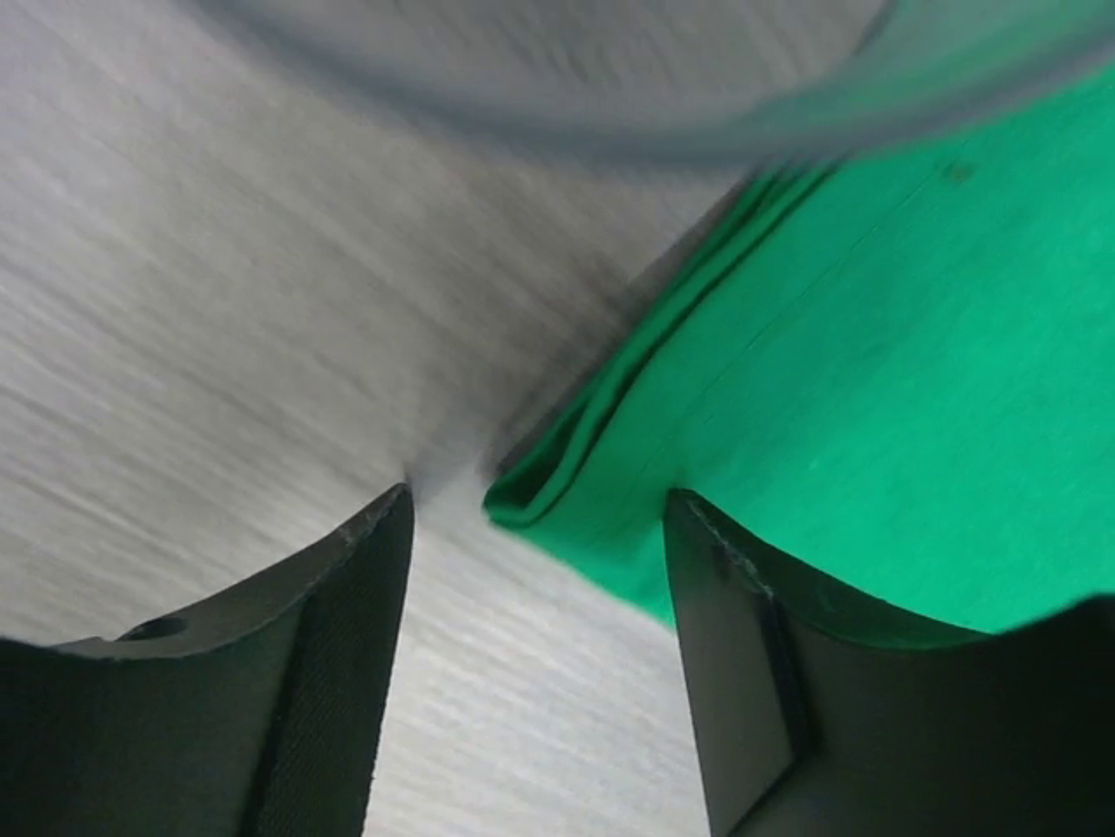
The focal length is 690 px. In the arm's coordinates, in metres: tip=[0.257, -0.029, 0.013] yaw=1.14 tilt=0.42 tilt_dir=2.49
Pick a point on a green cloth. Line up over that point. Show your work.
Green cloth: pixel (873, 370)
Spot straight below the gripper: (543, 506)
Offset right in the image ≈ 0.069 m
Offset up in the image ≈ 0.029 m
Image right, in the arm's axes = (cos(yaw), sin(yaw)) = (cos(1.14), sin(1.14)) = (0.418, 0.909)
Image up, in the arm's axes = (-sin(yaw), cos(yaw)) = (-0.909, 0.418)
Move = offset right × image right + offset up × image up = 0.069 × (0.418, 0.909) + 0.029 × (-0.909, 0.418) = (0.002, 0.075) m
Target = tip + move = (0.257, -0.029) + (0.002, 0.075) = (0.259, 0.046) m
Distance to move = √(0.002² + 0.075²) = 0.075 m
Already lined up (within 0.02 m)? 0.075 ≥ 0.02, so no
